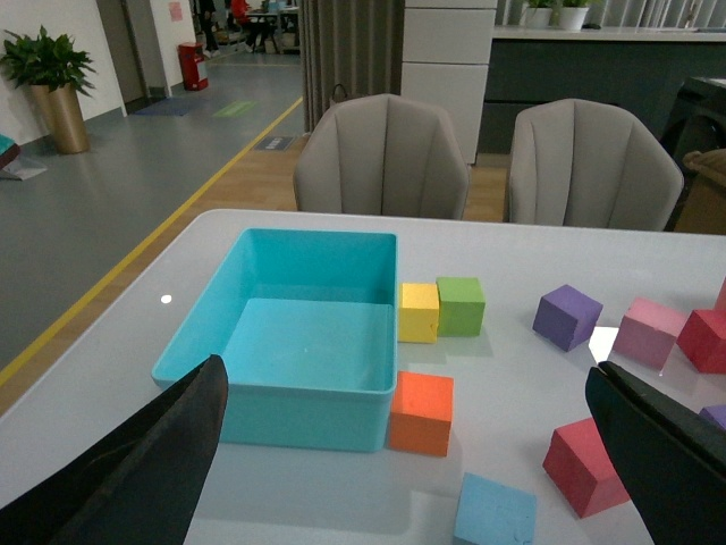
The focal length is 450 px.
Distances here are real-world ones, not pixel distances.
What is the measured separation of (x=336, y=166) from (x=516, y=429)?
2.750 ft

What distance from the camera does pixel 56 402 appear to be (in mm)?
532

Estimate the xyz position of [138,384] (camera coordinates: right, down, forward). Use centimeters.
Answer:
(-27.7, 13.0, 55.7)

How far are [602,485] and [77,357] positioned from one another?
0.628 m

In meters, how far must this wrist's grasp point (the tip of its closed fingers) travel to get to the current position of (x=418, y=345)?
0.526

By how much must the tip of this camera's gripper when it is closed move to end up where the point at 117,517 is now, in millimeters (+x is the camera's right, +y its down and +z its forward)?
(-44, 12, -38)

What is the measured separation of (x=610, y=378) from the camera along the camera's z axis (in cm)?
9.3

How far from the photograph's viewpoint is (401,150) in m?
1.116

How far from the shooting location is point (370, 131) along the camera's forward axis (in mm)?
1113

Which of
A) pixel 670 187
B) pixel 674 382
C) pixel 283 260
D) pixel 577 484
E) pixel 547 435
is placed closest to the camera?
pixel 577 484

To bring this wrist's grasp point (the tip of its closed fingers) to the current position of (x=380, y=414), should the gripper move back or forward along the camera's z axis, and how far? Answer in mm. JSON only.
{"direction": "forward", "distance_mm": 328}

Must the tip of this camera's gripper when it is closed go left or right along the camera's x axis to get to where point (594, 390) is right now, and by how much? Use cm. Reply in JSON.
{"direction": "right", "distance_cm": 4.2}

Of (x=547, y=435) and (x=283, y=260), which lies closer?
(x=547, y=435)

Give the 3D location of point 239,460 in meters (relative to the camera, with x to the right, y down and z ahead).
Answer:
(-0.126, 0.187, 0.465)

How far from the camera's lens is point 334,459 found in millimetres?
468

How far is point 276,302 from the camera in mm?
700

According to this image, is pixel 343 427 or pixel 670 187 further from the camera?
pixel 670 187

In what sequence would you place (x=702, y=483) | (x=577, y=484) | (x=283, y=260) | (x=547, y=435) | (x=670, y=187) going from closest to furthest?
1. (x=702, y=483)
2. (x=577, y=484)
3. (x=547, y=435)
4. (x=283, y=260)
5. (x=670, y=187)

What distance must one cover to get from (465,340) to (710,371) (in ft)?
1.014

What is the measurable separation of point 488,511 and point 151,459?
35.5 centimetres

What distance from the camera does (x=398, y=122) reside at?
1093 mm

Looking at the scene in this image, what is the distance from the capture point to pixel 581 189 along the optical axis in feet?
3.634

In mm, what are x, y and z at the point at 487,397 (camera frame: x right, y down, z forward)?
(149, 142, 540)

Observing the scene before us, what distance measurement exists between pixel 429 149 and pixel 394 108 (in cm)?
13.0

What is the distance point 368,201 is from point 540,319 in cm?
67.1

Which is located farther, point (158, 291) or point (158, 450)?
point (158, 291)

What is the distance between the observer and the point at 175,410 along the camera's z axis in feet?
0.260
